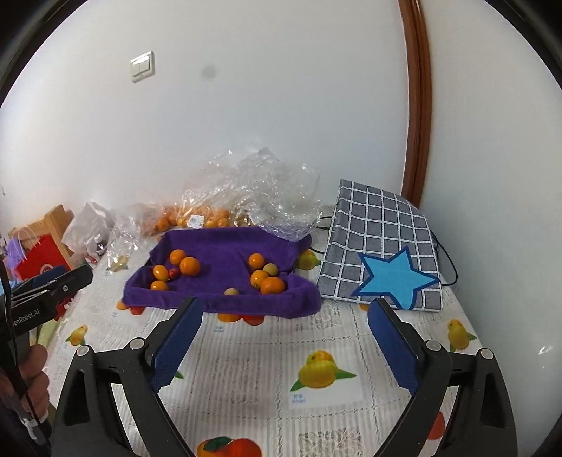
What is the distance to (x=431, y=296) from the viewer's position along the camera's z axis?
307mm

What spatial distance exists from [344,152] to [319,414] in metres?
0.623

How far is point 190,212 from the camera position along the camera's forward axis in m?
0.585

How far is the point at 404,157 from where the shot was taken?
22.81 inches

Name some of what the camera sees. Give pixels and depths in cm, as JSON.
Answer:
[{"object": "blue star", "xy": [396, 278], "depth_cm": 35.6}]

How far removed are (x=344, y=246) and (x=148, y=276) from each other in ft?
1.401

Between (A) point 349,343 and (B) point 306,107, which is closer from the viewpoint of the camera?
(A) point 349,343

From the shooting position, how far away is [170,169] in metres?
0.600

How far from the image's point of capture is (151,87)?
1.443 ft

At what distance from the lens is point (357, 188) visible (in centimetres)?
51.8

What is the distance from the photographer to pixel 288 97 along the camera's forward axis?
497mm

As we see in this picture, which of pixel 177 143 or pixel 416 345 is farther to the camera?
pixel 177 143

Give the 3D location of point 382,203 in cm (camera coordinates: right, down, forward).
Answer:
(23.9, -8.8, 48.9)

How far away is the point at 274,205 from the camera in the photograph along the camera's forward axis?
0.520 metres

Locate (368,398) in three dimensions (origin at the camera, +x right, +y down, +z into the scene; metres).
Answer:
(0.109, 0.209, 0.211)

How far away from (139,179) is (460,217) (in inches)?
38.32

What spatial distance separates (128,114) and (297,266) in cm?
71.0

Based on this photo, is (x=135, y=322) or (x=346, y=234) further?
(x=346, y=234)
